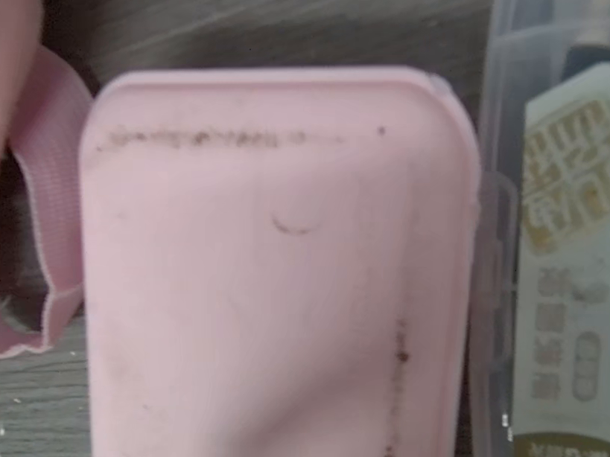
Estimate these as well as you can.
- Which of the point at (216, 30) and the point at (381, 168) is at the greater distance from the camera?
- The point at (216, 30).
- The point at (132, 345) — depth?
- Approx. 111 mm.
- What's the depth of the point at (320, 297) in this frame?
- Approx. 95 mm.
